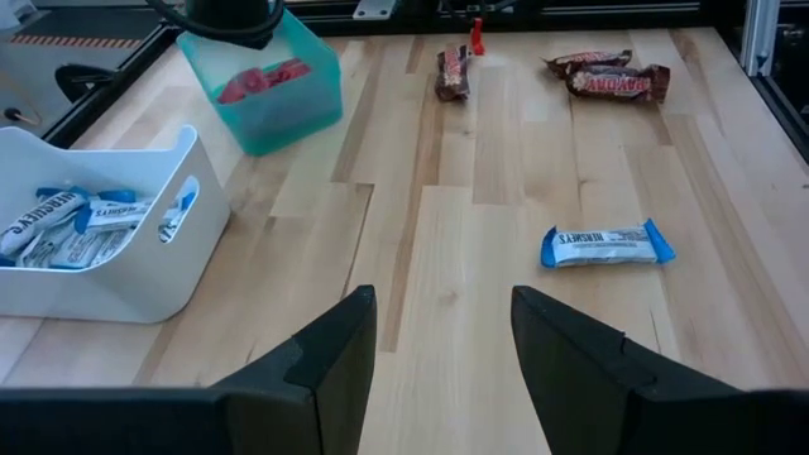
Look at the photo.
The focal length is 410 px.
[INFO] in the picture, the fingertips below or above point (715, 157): Below.
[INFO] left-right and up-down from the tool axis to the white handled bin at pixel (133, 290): 189 millimeters left, then 70 millimeters down.
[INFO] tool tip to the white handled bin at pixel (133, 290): 243 millimeters.
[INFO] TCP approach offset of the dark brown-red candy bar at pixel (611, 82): 332 millimeters.
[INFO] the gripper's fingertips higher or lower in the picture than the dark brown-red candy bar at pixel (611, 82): Lower.
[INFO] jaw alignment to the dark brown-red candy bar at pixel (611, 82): 189 millimeters right, then 56 millimeters up.
